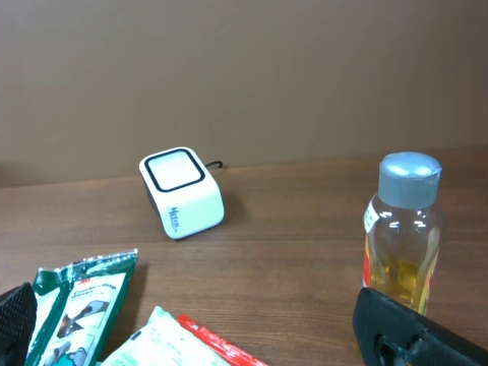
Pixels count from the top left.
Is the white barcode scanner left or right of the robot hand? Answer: left
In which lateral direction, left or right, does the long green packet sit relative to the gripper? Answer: left
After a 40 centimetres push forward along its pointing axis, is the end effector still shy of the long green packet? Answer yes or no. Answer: no
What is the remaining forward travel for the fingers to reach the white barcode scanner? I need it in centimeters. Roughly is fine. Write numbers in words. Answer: thirty-five centimetres
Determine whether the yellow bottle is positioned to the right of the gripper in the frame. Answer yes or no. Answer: yes
